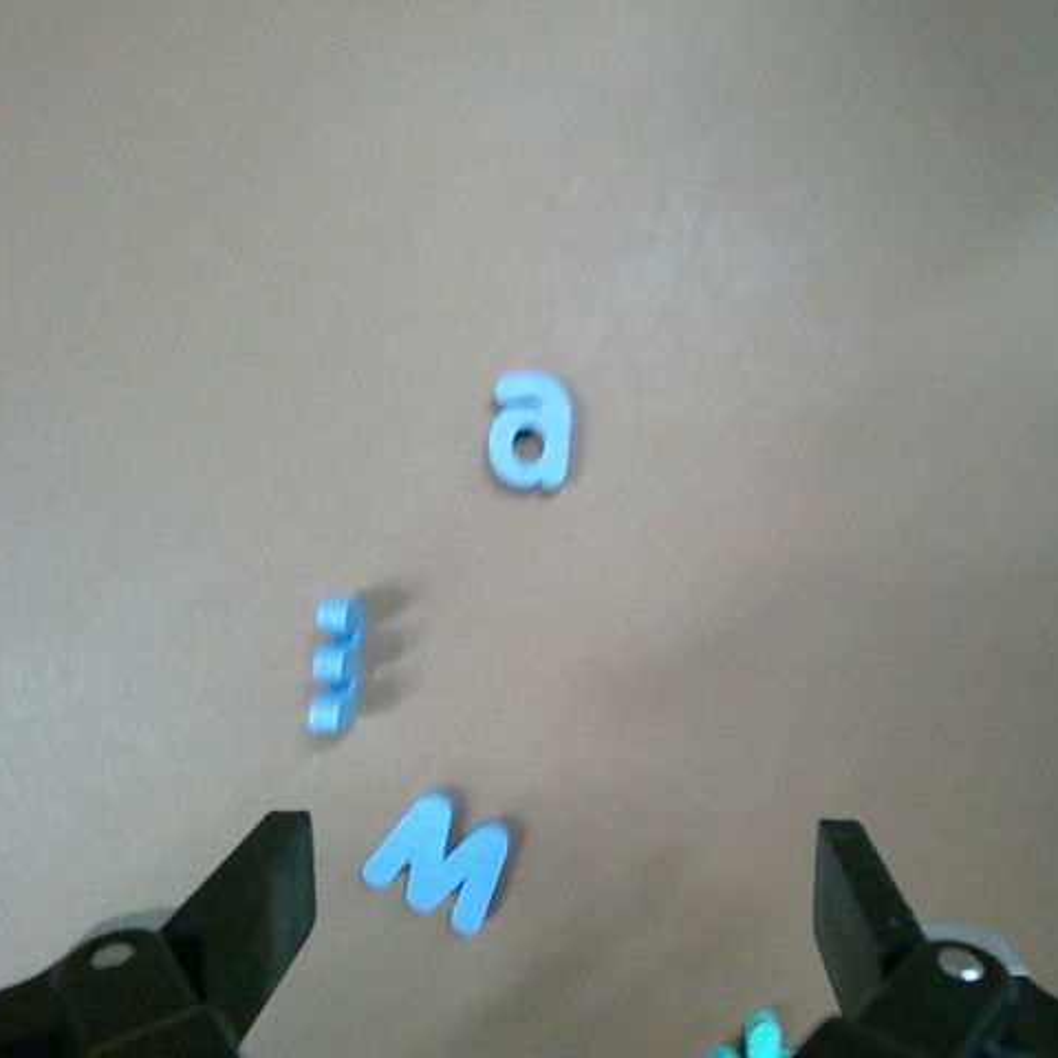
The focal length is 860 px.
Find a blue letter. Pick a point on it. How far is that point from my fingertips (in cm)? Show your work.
Where the fingertips would meet: pixel (566, 861), depth ≈ 16.4 cm
Blue letter: pixel (415, 847), depth ≈ 24.9 cm
Forward = object depth - fingertip depth = 24.9 - 16.4 = 8.5 cm
Right of the fingertips ≈ -4.9 cm
Down from the fingertips ≈ 2.8 cm
Total distance = sqrt(forward^2 + right^2 + down^2) = sqrt(8.5^2 + (-4.9)^2 + 2.8^2) = 10.2 cm
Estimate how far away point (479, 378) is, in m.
0.261
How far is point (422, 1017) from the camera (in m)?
0.255
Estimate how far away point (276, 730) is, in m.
0.253
